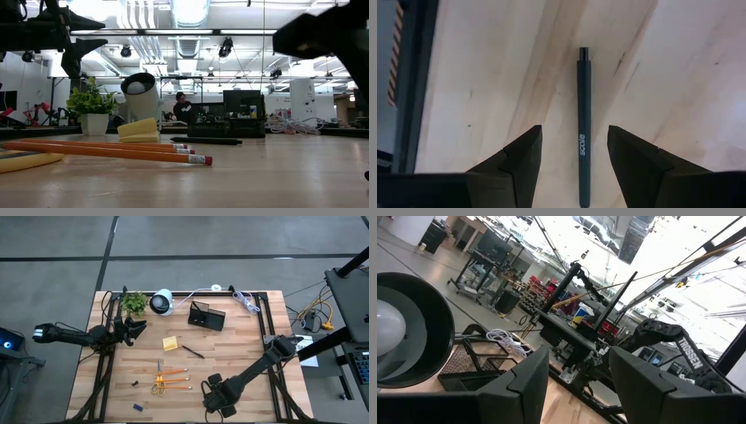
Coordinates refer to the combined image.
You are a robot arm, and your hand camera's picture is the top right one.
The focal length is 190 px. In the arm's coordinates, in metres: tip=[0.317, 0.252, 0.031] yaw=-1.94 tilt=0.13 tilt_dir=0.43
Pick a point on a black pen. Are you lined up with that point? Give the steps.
Black pen: pixel (584, 123)
Spot straight below the gripper: (578, 115)
Error right in the image ~ 0.004 m
Error up in the image ~ -0.007 m
Image right, in the arm's axes = (cos(yaw), sin(yaw)) = (cos(-1.94), sin(-1.94)) = (-0.361, -0.933)
Image up, in the arm's axes = (-sin(yaw), cos(yaw)) = (0.933, -0.361)
Move = error right * image right + error up * image up = 0.004 * (-0.361, -0.933) + (-0.007) * (0.933, -0.361) = (-0.008, -0.001) m
New position = tip + move = (0.317, 0.252) + (-0.008, -0.001) = (0.309, 0.251) m
Length of the move = sqrt((-0.008)**2 + (-0.001)**2) = 0.008 m
Lined up (within 0.02 m)? 0.008 < 0.02, so yes
